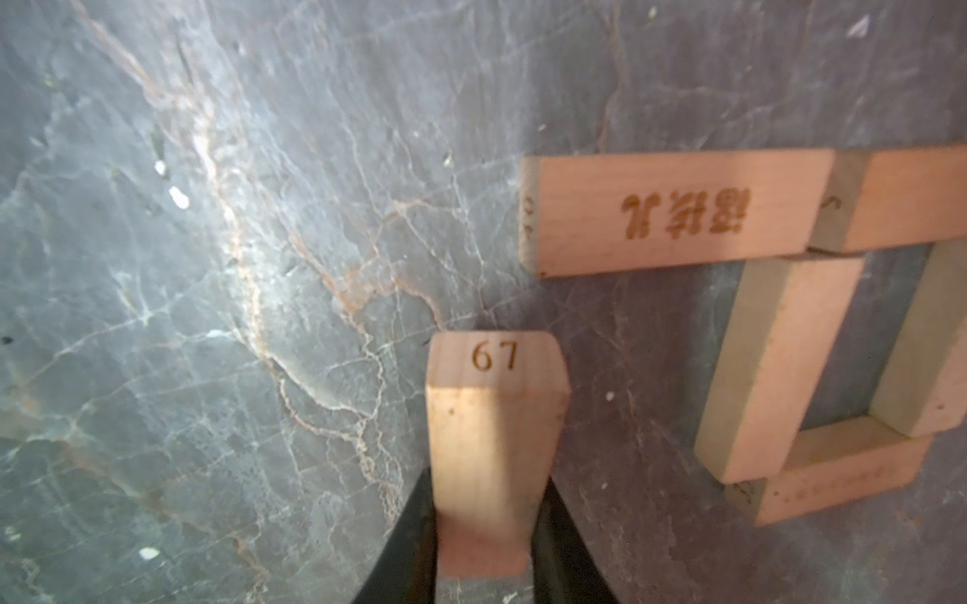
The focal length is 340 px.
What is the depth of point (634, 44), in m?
0.08
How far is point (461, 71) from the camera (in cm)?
7.6
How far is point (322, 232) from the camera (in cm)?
8.2
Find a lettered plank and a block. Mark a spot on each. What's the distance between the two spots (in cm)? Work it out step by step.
Lettered plank: at (851, 460), depth ≈ 12.7 cm
Block: at (498, 388), depth ≈ 5.9 cm
Gap across the image ≈ 14.3 cm
Depth gap = 12.7 - 5.9 = 6.8 cm
Distance = √(gap across the image² + depth gap²) = √(14.3² + 6.8²) = 15.8 cm
